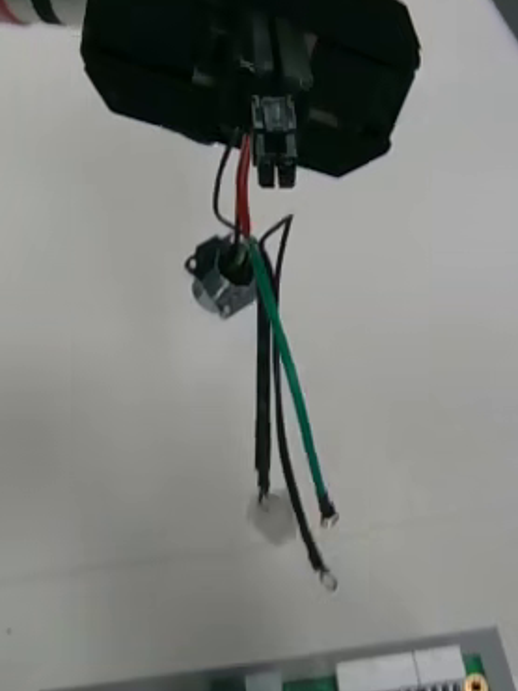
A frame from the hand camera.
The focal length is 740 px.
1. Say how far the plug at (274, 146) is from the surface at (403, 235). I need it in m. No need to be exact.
around 0.46 metres
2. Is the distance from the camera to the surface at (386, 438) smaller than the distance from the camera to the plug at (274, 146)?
no
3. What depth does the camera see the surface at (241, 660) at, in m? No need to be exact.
around 0.44 metres
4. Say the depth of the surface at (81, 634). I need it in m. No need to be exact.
around 0.46 metres
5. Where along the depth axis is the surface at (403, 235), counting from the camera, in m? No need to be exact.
around 0.69 metres
